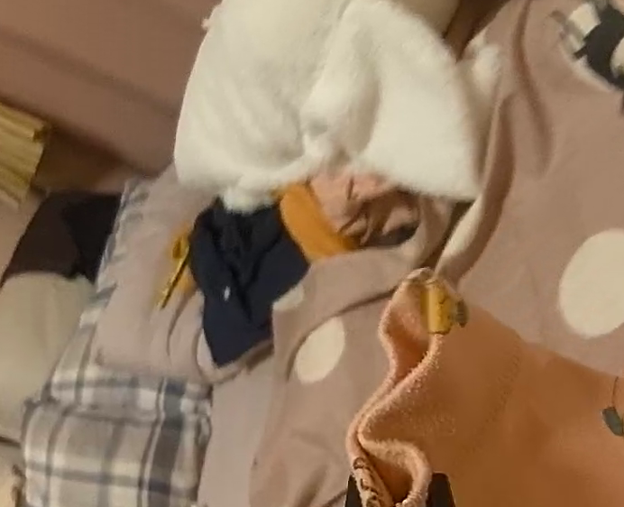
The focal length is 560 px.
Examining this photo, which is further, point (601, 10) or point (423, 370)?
point (601, 10)

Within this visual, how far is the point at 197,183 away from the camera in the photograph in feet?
2.196

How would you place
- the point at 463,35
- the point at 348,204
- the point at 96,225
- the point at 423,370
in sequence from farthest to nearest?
the point at 96,225 > the point at 348,204 > the point at 463,35 > the point at 423,370

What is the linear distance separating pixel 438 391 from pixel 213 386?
780 mm

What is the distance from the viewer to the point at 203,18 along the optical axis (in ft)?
3.876

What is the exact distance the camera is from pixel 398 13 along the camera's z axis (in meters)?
0.364

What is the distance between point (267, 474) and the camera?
1.669 feet

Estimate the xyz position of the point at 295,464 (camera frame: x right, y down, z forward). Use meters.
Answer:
(-0.017, 0.181, 0.458)

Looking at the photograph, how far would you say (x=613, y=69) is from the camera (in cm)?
32.2

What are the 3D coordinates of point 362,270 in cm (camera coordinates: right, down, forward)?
(4.3, 1.4, 46.9)

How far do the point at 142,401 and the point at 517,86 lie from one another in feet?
2.335

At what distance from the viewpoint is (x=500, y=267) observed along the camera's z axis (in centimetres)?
37.3

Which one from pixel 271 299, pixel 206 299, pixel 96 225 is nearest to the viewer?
pixel 271 299

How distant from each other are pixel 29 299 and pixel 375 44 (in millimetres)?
1024

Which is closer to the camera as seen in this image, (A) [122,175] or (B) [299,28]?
(B) [299,28]

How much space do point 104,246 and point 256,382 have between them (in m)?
0.644

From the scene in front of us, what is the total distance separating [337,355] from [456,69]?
246 millimetres

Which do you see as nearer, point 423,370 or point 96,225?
point 423,370

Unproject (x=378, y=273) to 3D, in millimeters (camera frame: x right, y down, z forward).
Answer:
(55, 17, 459)

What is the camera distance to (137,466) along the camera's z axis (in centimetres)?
71.2

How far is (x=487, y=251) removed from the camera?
390 mm

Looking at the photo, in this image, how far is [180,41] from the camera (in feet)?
4.030

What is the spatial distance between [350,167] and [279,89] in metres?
0.091
